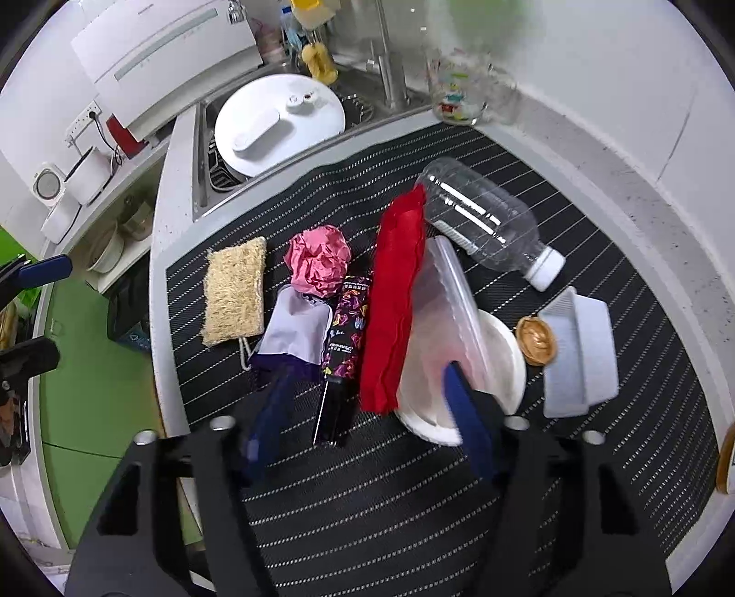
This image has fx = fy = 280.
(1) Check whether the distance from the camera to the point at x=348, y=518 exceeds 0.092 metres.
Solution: yes
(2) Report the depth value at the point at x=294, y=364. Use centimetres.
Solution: 19.7 centimetres
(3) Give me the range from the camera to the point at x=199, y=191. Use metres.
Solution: 0.354 metres
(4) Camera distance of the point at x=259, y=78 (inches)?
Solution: 27.0 inches
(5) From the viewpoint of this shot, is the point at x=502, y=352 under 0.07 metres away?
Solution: no
